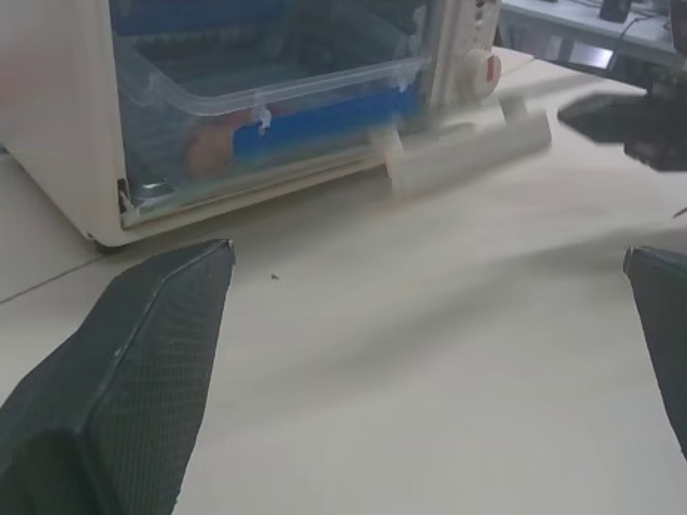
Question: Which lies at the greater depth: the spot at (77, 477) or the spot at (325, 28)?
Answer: The spot at (325, 28).

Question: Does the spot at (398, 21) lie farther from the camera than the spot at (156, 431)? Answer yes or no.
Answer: Yes.

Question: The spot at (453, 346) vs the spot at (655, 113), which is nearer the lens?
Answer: The spot at (453, 346).

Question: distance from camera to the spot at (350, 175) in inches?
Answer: About 16.0 in.

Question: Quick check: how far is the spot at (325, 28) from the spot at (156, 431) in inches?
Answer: About 16.9 in.

